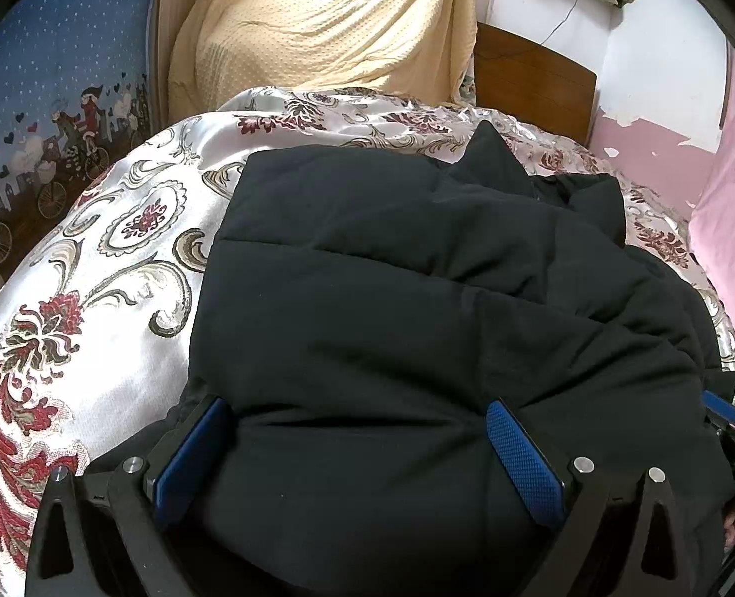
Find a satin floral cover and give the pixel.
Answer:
[87, 314]

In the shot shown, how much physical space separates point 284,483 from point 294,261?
3.09 inches

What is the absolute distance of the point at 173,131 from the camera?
0.970 feet

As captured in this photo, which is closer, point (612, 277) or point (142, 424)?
point (142, 424)

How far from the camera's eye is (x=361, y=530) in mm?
67

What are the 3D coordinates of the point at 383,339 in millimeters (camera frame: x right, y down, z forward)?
(5, 13, 100)

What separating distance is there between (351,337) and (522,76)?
5.449 ft

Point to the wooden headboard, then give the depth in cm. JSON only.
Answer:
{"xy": [533, 73], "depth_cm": 105.5}

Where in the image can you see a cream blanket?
(323,29)

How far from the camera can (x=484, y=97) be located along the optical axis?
3.835 ft

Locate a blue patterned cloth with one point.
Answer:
(37,113)

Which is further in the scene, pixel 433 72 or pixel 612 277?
pixel 433 72

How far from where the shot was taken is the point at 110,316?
0.375 ft

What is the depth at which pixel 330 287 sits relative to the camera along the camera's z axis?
0.109 metres

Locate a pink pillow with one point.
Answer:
(728, 243)

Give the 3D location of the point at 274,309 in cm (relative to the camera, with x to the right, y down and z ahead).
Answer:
(-3.2, 0.4, 10.4)

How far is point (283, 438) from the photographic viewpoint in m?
0.088

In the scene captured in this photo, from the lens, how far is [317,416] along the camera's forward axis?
9.0 cm

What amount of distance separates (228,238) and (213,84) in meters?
1.026

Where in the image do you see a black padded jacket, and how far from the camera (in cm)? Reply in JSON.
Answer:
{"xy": [413, 283], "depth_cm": 11.4}

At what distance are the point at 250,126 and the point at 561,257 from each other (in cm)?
32.4

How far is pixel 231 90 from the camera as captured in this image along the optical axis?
761 millimetres

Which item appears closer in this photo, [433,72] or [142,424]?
[142,424]
